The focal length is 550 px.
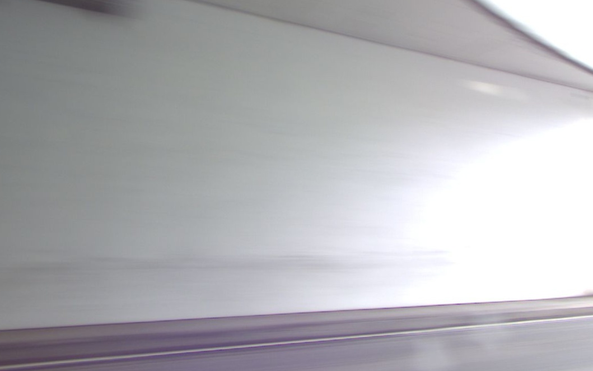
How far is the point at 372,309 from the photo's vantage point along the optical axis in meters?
8.60

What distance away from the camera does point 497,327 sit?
7.64 m

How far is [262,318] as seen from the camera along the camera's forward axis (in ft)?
26.1

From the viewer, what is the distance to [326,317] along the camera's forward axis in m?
8.27

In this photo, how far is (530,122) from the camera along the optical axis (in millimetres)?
11904

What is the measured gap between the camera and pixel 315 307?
8.37 meters

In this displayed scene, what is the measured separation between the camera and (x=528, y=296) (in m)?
9.86

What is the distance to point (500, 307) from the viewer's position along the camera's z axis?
30.8ft

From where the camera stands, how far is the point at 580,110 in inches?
493
